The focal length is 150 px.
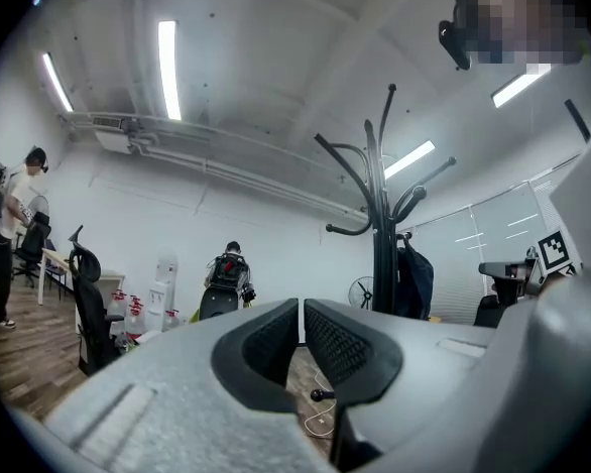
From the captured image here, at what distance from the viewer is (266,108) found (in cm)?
211.8

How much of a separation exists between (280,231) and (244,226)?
69.9 cm

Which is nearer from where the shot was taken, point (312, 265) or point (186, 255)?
point (186, 255)

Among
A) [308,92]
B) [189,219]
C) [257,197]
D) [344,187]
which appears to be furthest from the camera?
[344,187]

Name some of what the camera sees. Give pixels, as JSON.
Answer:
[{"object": "black bag", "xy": [415, 282]}]

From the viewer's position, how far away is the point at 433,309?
6.220 ft

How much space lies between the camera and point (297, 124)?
239.9 centimetres

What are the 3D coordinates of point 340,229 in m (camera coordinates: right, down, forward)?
(0.112, -0.017, 0.371)

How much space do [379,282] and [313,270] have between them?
2823 millimetres

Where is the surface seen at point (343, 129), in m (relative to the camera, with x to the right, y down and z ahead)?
(0.878, -1.968, 2.347)

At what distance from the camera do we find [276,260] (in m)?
2.798

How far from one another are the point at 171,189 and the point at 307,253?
2893 mm

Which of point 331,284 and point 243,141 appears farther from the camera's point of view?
point 331,284

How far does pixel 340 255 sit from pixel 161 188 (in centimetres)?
389.5

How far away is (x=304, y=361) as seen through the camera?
6.580ft

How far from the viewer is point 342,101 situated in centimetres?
185.6

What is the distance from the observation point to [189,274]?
7.110 ft

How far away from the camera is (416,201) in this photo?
0.196m
